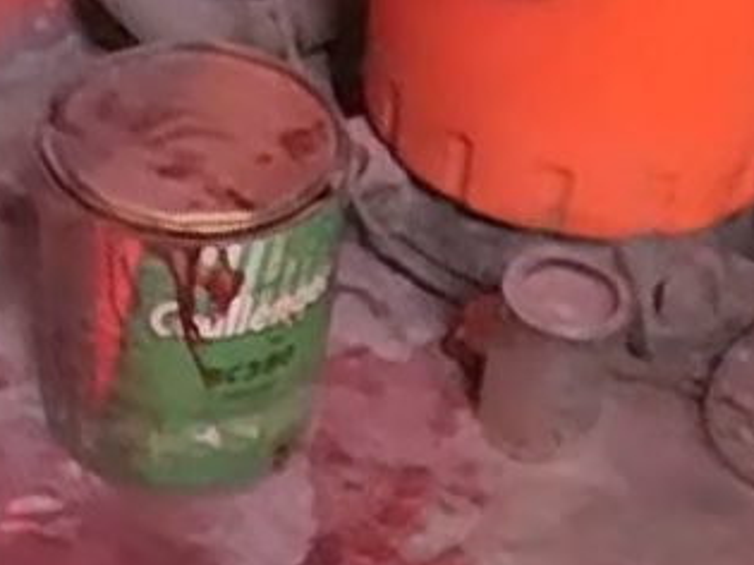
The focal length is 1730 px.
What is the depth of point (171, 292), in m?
0.88
